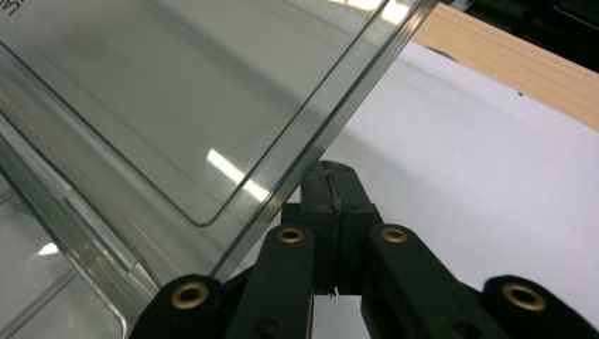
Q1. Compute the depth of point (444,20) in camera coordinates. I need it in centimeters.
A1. 24.7 cm

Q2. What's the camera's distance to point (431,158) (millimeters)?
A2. 150 mm

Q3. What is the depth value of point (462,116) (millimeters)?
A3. 164 mm

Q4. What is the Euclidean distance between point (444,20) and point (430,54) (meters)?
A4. 0.087 m

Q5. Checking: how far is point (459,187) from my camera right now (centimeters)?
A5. 14.3 cm

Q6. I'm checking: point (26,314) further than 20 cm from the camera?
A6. No

